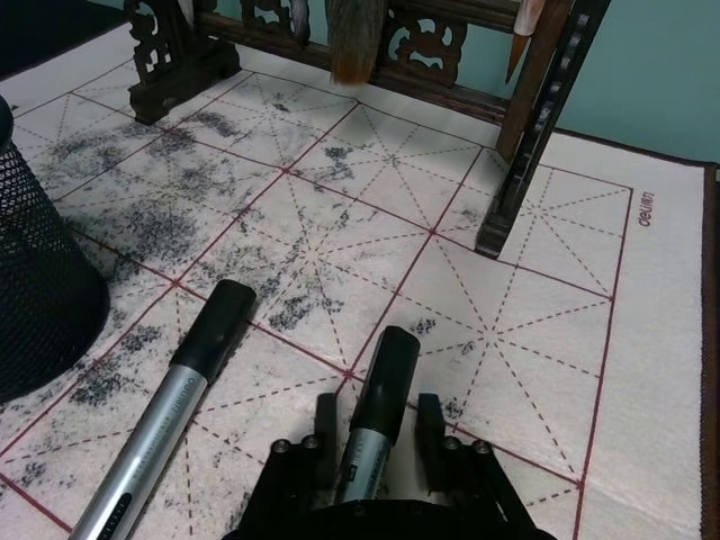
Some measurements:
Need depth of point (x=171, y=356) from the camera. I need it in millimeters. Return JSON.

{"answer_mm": 196}

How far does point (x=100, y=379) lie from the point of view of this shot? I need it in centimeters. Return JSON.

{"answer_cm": 18.8}

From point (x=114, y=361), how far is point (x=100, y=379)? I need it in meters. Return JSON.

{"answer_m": 0.009}

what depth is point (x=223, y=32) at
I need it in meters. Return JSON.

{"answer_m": 0.281}

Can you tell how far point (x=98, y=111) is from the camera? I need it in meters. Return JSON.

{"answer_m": 0.311}

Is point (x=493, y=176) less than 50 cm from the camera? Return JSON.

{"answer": true}

